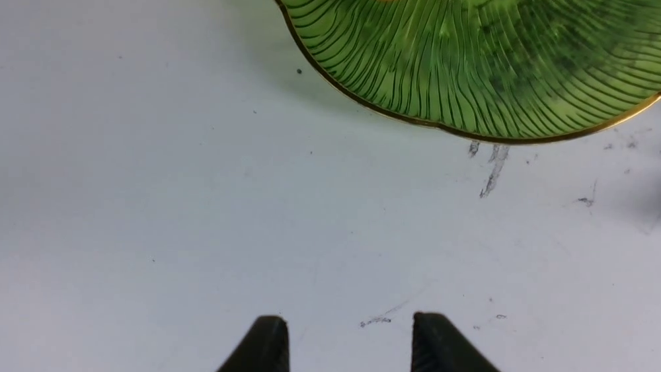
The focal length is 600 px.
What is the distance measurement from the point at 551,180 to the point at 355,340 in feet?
0.43

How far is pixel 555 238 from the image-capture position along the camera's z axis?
301 millimetres

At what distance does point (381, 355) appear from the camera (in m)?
0.32

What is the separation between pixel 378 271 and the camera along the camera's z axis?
31.8cm

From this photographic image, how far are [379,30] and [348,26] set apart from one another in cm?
1.7

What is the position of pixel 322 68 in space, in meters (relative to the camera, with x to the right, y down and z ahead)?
(-0.004, -0.056, 0.287)

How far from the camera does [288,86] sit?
1.077 ft

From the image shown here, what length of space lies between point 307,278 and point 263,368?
0.770 ft

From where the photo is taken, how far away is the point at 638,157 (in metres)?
0.29

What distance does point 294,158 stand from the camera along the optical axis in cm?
32.7

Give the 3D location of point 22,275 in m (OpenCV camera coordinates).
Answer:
(-0.184, 0.054, 0.359)

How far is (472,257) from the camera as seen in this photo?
1.012 feet

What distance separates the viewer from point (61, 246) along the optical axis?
354 millimetres

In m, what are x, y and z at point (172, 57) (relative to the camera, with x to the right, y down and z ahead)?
(-0.089, -0.073, 0.341)

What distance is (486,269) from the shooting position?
307 millimetres

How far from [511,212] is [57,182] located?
258 mm

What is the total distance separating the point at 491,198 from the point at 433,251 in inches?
1.58

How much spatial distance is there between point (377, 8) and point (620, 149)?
0.14 meters
